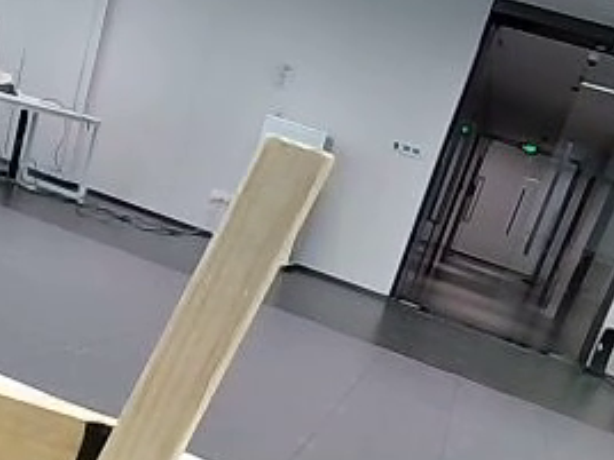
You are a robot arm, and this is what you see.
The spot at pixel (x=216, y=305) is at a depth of 0.180 m.
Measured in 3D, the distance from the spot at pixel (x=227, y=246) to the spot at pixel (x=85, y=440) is 0.071 m.
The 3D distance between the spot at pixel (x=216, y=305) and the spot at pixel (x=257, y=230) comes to 0.022 m.
